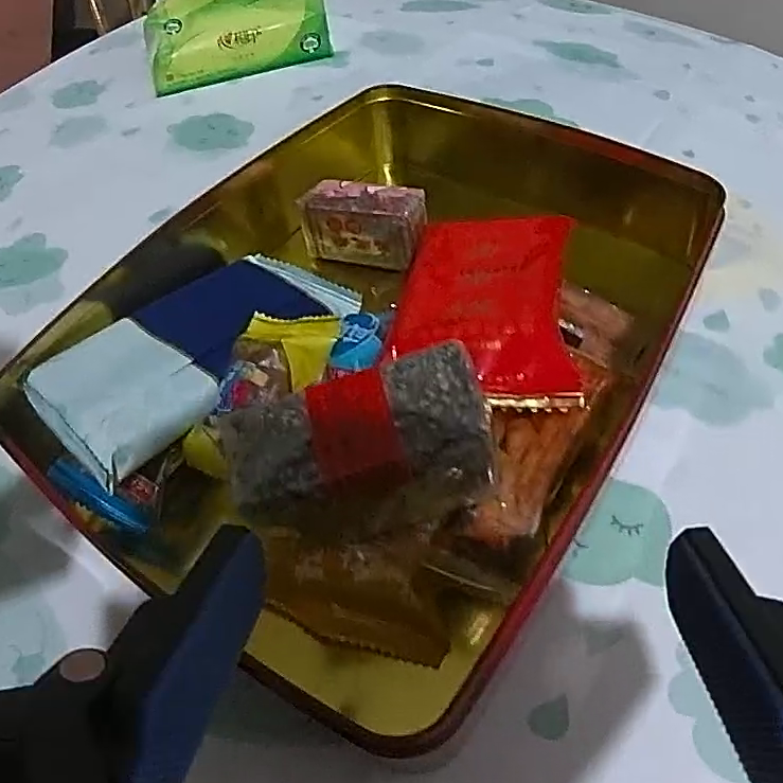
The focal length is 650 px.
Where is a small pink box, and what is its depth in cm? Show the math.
Pixel: (362, 220)
Edge pixels: (355, 265), (365, 182)
Apparent span = sqrt((365 - 355)**2 + (265 - 182)**2) = 84 px
Physical span ~ 3.6 cm
Distance = focal length * physical span / apparent span = 650 * 3.6 / 84 = 27.9 cm
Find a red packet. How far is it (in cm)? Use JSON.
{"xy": [485, 301], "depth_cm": 20.0}
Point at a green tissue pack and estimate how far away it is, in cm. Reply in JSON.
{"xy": [236, 31], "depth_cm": 40.1}
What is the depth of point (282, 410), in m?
0.139
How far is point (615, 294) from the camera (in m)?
0.270
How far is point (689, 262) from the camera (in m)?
0.276
